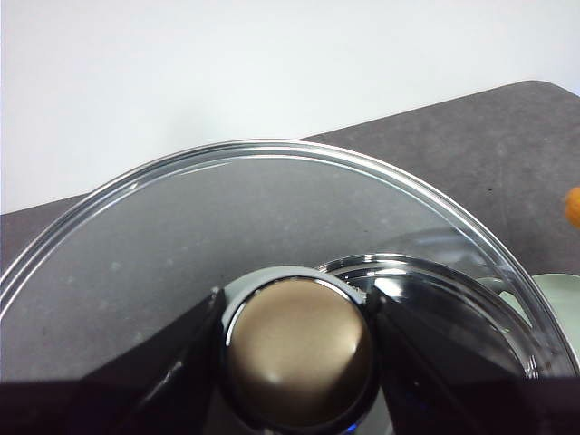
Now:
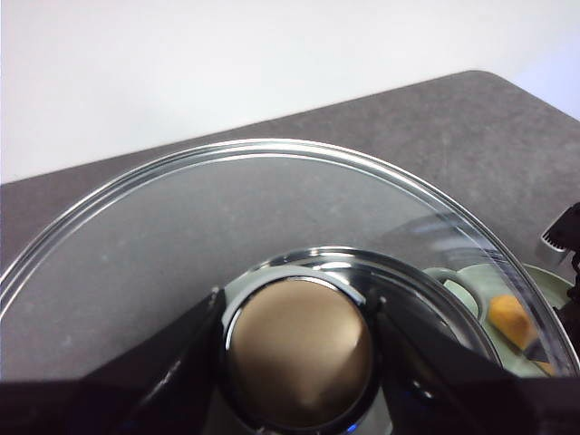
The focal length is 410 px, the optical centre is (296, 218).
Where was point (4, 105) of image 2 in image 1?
[84, 123]
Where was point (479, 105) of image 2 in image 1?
[537, 116]
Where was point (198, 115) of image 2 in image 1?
[254, 130]
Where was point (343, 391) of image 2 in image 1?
moved
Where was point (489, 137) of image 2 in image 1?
[548, 148]
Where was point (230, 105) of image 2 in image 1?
[285, 120]
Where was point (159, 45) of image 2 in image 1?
[222, 66]
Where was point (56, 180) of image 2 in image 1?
hidden
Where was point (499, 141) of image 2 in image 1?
[558, 153]
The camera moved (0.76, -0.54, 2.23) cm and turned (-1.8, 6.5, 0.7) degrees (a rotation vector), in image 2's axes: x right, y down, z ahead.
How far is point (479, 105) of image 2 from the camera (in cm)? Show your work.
In image 1: (537, 116)
Lens distortion: small
Corrected for the turn = (537, 116) rotated by (1.8, -6.5, -0.7) degrees = (478, 106)
Parallax in x = 478 - 479 = -1 px, too small to triangulate
Depth: about 85.2 cm
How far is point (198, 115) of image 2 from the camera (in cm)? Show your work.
In image 1: (254, 130)
Lens distortion: small
Corrected for the turn = (254, 130) rotated by (1.8, -6.5, -0.7) degrees = (205, 115)
Parallax in x = 205 - 198 = 7 px, too small to triangulate
Depth: about 74.1 cm
